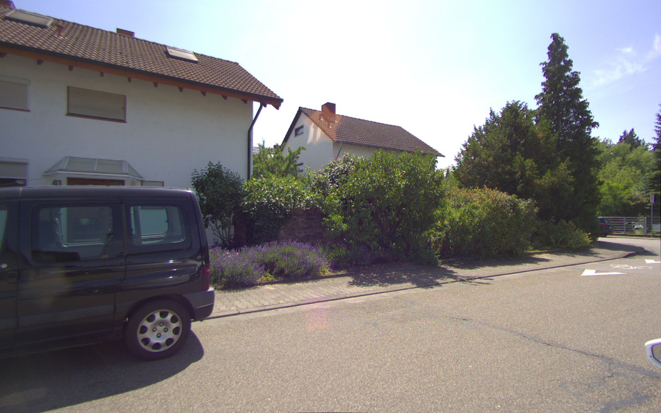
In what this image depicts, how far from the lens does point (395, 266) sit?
9.32 metres

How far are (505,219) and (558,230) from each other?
196 inches

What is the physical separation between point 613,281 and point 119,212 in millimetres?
9843

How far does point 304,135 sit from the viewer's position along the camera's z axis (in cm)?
2344

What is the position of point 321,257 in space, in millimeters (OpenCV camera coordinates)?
(-295, 1223, 8928)

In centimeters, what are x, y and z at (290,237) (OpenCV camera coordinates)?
(-124, 79, 982)

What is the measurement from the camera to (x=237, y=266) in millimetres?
6908

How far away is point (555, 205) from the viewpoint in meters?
17.1

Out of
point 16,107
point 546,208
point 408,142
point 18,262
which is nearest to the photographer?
point 18,262

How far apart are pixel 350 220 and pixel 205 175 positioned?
18.5 feet

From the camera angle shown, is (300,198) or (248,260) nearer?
(248,260)

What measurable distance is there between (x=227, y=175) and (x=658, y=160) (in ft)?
131

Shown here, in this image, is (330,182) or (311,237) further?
(330,182)

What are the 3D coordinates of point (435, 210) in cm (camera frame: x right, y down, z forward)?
(303, 5, 1005)

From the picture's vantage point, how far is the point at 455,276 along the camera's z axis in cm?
822

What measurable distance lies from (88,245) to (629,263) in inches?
548

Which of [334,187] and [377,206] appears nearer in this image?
[377,206]

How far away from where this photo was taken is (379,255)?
375 inches

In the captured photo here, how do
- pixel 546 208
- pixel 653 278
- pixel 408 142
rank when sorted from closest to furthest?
1. pixel 653 278
2. pixel 546 208
3. pixel 408 142

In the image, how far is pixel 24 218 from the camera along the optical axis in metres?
3.04

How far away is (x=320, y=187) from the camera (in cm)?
1108

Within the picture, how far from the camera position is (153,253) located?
3.52m

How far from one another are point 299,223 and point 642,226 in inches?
1571
